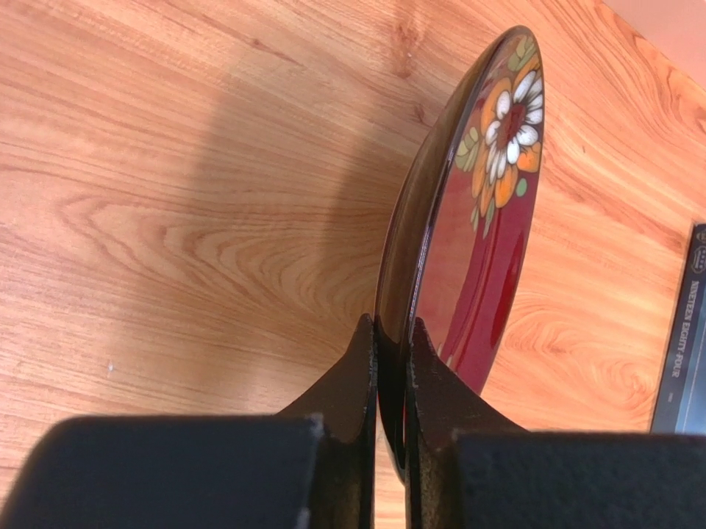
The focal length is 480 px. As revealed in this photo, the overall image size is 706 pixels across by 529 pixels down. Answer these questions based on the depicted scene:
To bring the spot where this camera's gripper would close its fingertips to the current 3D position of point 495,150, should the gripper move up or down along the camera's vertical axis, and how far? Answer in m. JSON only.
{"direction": "up", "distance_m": 0.062}

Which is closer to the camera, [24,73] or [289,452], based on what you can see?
[289,452]

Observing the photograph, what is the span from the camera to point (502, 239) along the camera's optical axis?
0.629ft

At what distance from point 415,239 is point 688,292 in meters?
0.286

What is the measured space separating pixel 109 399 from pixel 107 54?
0.387 ft

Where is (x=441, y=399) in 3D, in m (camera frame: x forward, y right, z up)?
(0.083, 0.016, -0.024)

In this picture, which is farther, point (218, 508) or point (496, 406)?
point (496, 406)

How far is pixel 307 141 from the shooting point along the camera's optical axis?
19.9 cm

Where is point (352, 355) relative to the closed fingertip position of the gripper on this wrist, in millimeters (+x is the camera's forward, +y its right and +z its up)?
(-40, -13, 0)

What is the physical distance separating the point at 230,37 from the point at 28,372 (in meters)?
0.137

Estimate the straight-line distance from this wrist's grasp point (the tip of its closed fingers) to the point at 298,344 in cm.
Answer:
6.2

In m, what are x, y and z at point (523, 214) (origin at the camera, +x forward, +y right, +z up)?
(0.202, 0.074, 0.022)

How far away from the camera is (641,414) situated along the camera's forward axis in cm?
29.1

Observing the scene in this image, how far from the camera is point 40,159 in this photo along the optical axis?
163mm

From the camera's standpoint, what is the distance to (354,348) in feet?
0.372

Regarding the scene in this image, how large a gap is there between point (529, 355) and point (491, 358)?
0.195ft

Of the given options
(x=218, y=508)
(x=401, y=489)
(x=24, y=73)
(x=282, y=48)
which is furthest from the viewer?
(x=401, y=489)

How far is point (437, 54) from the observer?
0.737 feet

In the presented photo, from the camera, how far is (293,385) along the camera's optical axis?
0.198 metres

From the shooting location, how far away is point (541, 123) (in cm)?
19.2

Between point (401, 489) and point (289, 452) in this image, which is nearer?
point (289, 452)

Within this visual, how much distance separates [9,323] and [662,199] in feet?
1.140

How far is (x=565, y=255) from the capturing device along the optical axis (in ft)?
0.855

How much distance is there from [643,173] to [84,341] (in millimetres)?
313

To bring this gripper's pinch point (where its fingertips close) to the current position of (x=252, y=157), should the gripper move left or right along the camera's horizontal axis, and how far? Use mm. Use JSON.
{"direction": "left", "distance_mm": 52}

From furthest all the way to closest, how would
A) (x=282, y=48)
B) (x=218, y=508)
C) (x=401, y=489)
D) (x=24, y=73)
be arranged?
(x=401, y=489)
(x=282, y=48)
(x=24, y=73)
(x=218, y=508)

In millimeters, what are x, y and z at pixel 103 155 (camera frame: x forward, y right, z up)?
(170, -84, 37)
